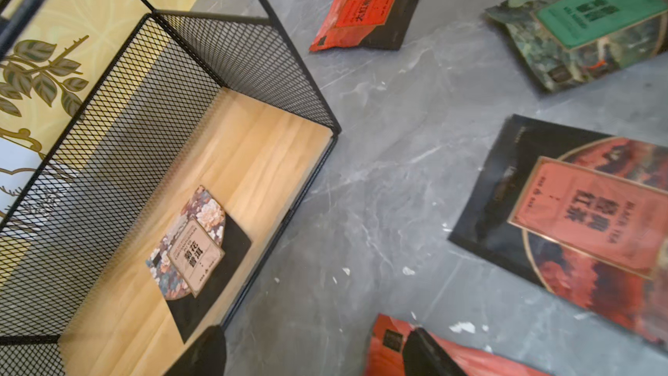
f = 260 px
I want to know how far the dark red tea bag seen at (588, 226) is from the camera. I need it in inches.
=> It's 5 in away.
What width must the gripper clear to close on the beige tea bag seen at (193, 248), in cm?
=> Close to 4 cm.
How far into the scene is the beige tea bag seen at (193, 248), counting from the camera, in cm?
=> Roughly 20 cm from the viewpoint.
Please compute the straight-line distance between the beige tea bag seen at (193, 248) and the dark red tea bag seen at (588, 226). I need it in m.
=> approx 0.24 m
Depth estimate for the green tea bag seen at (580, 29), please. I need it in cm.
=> The green tea bag seen at (580, 29) sits about 15 cm away.
